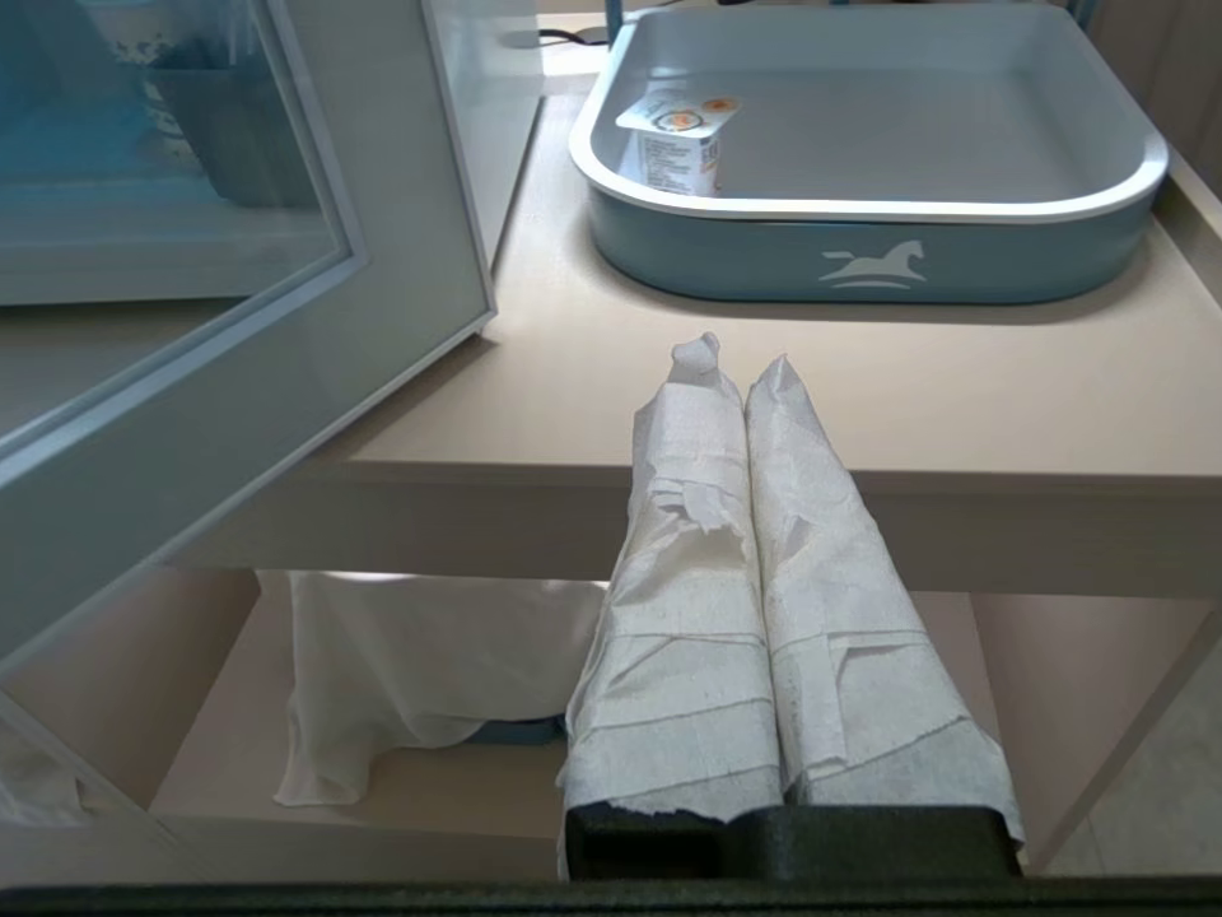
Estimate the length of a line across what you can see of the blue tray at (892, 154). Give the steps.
Actual size ≈ 33.9 cm
Endpoints: (574, 161), (1169, 149)
Size in pixels = √((1169 − 574)² + (161 − 149)²) = 595 px
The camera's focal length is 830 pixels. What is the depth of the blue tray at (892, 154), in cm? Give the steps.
Depth = focal length × actual size ÷ size in pixels = 830 × 33.9 ÷ 595 = 47.3 cm
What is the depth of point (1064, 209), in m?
0.422
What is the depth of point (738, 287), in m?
0.465
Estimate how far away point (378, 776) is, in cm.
79.3
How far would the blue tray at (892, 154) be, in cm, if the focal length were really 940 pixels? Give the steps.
Depth = focal length × actual size ÷ size in pixels = 940 × 33.9 ÷ 595 = 53.6 cm
